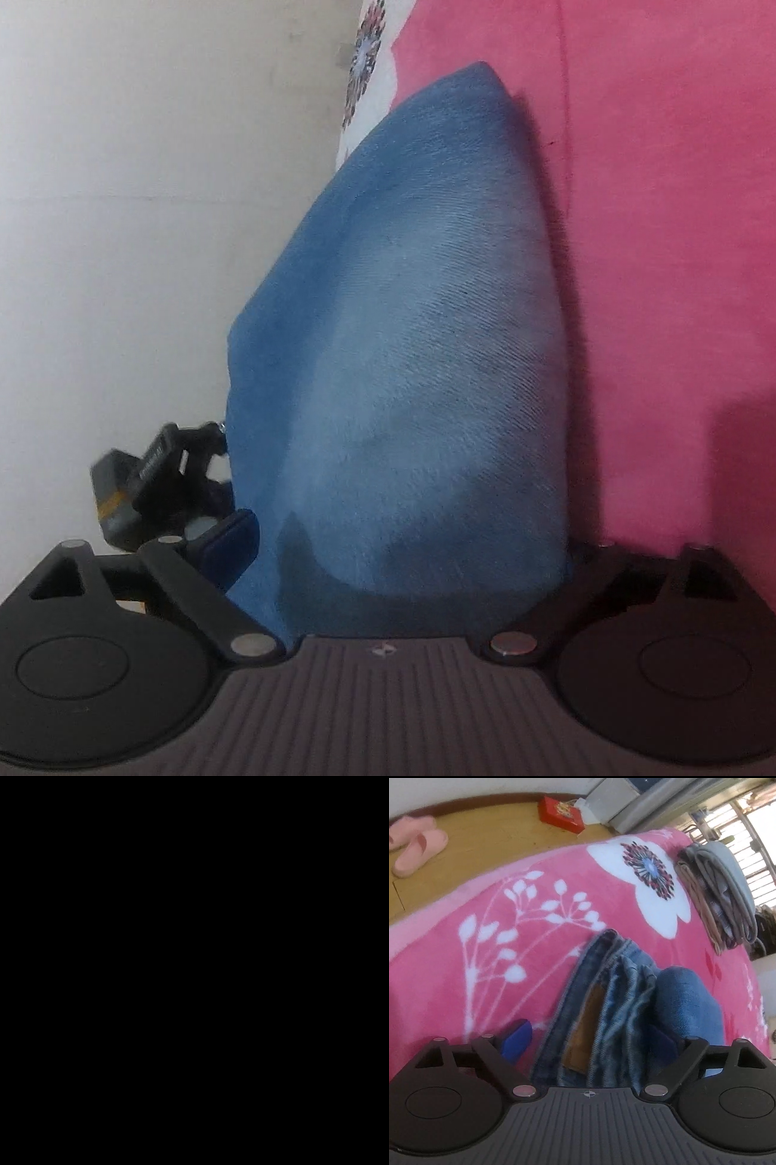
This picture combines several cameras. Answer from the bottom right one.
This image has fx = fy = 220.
the surface at (491, 863) range from camera (cm): 76
measured depth of the surface at (652, 803) (cm): 109
farthest of the surface at (714, 1116) and the surface at (482, 859): surface at (482, 859)
camera-to-surface at (520, 818) distance (cm): 90
sensor-to-surface at (523, 1116) distance (cm): 5
camera-to-surface at (540, 822) distance (cm): 98
dist the surface at (652, 803) to the surface at (482, 859) (cm): 113
